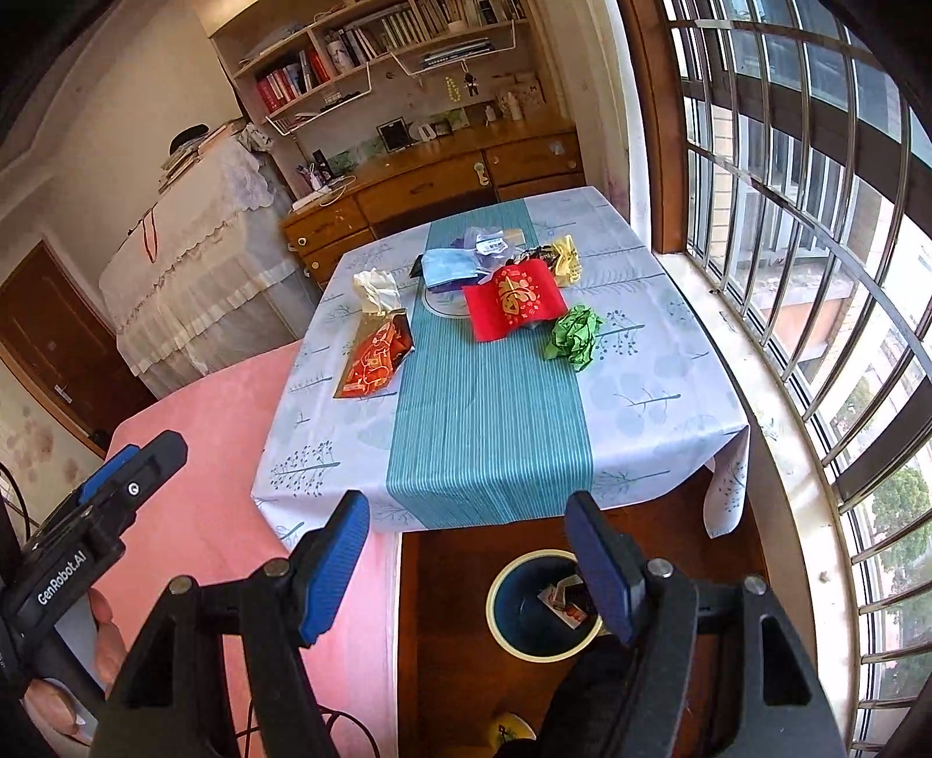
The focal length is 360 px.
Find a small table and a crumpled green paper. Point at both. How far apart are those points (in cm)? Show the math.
Small table: pixel (490, 444), depth: about 38.1 cm
Crumpled green paper: pixel (574, 334), depth: about 38.2 cm
Offset across the image: about 15.4 cm
Depth offset = 38.2 - 38.1 = 0.1 cm
Straight-line distance = sqrt(offset across the image^2 + depth offset^2) = sqrt(15.4^2 + 0.1^2) = 15.4 cm
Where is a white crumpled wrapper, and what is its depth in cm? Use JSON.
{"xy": [376, 290], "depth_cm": 52.6}
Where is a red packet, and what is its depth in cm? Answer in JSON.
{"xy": [516, 301], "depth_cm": 43.6}
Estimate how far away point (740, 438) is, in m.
0.311
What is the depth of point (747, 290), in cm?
66.8
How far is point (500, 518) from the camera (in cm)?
44.1
